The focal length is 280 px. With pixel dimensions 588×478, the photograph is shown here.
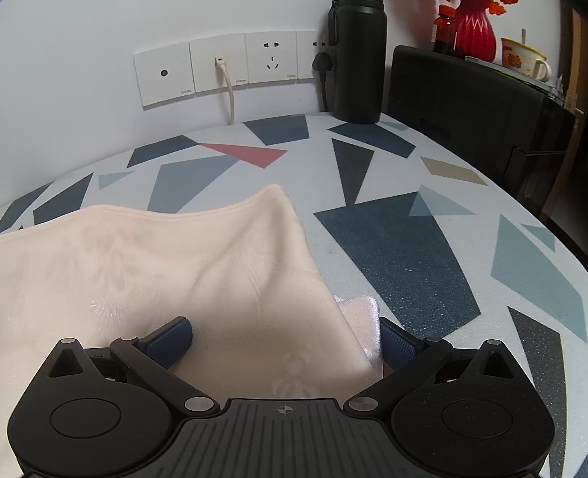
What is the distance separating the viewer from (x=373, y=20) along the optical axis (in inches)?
12.07

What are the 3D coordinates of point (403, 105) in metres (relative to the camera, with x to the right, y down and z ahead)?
(0.197, -0.241, 0.438)

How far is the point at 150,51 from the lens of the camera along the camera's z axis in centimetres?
30.3

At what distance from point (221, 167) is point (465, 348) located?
0.963ft

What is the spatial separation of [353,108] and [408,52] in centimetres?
15.8

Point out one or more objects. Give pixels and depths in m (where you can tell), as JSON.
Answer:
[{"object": "red vase", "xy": [476, 31]}, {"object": "mug", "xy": [524, 58]}, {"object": "black bottle", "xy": [358, 58], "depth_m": 0.353}, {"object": "black box", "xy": [474, 115], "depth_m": 0.315}, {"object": "cloth", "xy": [145, 264]}, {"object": "shiny white under-layer", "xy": [360, 316]}]

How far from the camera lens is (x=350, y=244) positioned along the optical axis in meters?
0.21

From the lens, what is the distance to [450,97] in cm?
34.2

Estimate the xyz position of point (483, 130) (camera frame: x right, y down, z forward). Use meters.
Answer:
(0.269, -0.156, 0.309)

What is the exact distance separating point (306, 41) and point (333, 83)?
89 millimetres

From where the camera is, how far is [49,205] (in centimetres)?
27.4

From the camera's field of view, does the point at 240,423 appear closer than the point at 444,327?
Yes

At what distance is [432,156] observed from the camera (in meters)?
0.34

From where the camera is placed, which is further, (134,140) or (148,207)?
(134,140)

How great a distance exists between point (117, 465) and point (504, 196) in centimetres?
39.4

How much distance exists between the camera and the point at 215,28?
32.1 centimetres

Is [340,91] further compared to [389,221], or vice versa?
[340,91]

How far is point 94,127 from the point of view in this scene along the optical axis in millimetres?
333
